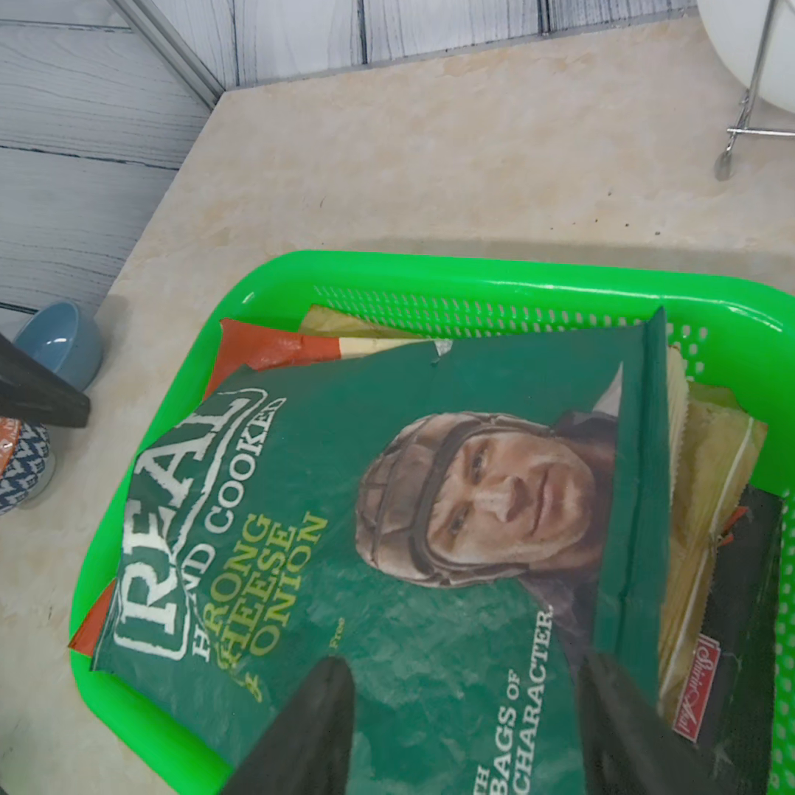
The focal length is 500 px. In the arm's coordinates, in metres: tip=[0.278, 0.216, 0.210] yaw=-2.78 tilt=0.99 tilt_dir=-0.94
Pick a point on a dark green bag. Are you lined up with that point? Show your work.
Dark green bag: pixel (405, 510)
Where the gripper would land if lowered vertically: (560, 661)
Error right in the picture ≈ -0.064 m
Error up in the picture ≈ 0.052 m
Picture right, in the arm's axes = (cos(yaw), sin(yaw)) = (cos(-2.78), sin(-2.78)) = (-0.935, -0.354)
Picture up, in the arm's axes = (-sin(yaw), cos(yaw)) = (0.354, -0.935)
Move = error right * picture right + error up * picture up = -0.064 * (-0.935, -0.354) + 0.052 * (0.354, -0.935) = (0.078, -0.026) m
Target = tip + move = (0.278, 0.216) + (0.078, -0.026) = (0.356, 0.190) m
Distance to move = sqrt(0.078^2 + (-0.026)^2) = 0.082 m
Lined up (within 0.02 m)? 0.082 >= 0.02, so no
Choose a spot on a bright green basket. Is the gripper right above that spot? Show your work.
Bright green basket: pixel (759, 344)
Where the gripper would land if lowered vertically: (560, 661)
Error right in the picture ≈ 0.085 m
Error up in the picture ≈ 0.110 m
Picture right, in the arm's axes = (cos(yaw), sin(yaw)) = (cos(-2.78), sin(-2.78)) = (-0.935, -0.354)
Picture up, in the arm's axes = (-sin(yaw), cos(yaw)) = (0.354, -0.935)
Move = error right * picture right + error up * picture up = 0.085 * (-0.935, -0.354) + 0.110 * (0.354, -0.935) = (-0.041, -0.133) m
Target = tip + move = (0.278, 0.216) + (-0.041, -0.133) = (0.237, 0.083) m
Distance to move = sqrt((-0.041)^2 + (-0.133)^2) = 0.139 m
Lined up (within 0.02 m)? 0.139 >= 0.02, so no
